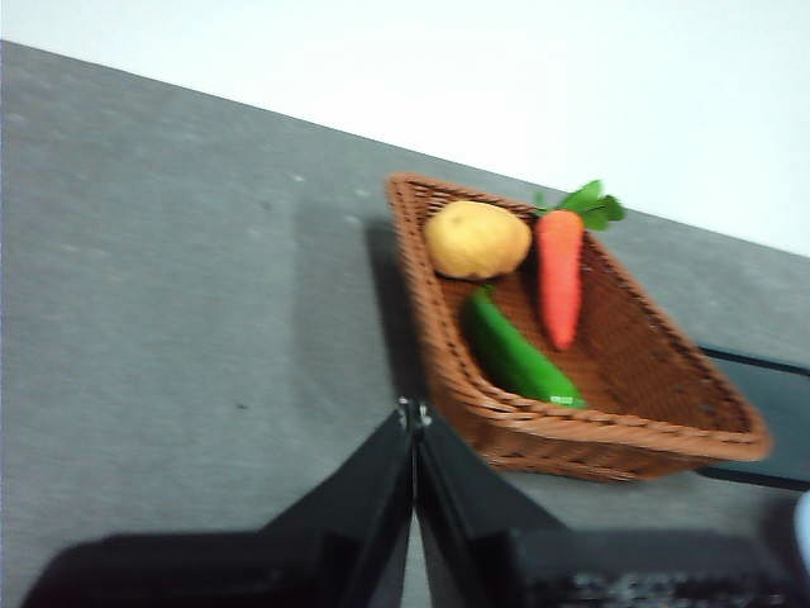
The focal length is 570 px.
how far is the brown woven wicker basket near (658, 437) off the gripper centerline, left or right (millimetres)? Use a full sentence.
Taken left-right from the claw, the brown woven wicker basket near (658, 437) is located 119 millimetres to the right.
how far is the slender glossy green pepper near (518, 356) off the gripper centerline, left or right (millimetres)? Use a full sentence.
Taken left-right from the claw, the slender glossy green pepper near (518, 356) is located 63 millimetres to the right.
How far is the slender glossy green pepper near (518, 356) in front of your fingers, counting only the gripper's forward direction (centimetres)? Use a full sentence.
Looking down the gripper's axis, the fingertips are behind the slender glossy green pepper near (518, 356) by 19.9 centimetres.
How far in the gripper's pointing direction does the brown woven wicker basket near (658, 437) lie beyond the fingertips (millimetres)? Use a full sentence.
The remaining forward travel before the fingers are even with the brown woven wicker basket near (658, 437) is 126 millimetres.
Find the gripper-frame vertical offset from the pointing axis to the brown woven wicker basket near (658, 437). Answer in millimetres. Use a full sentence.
The up/down offset of the brown woven wicker basket near (658, 437) from the tool axis, in the end effector's frame, is 87 millimetres down.
